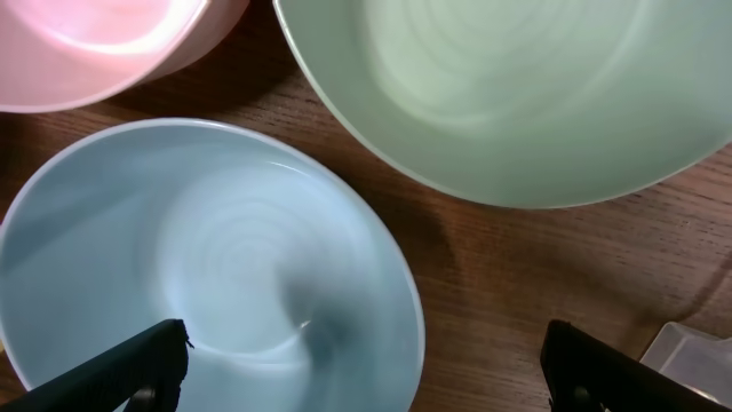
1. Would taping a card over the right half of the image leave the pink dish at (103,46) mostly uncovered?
yes
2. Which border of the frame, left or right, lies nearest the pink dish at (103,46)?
left
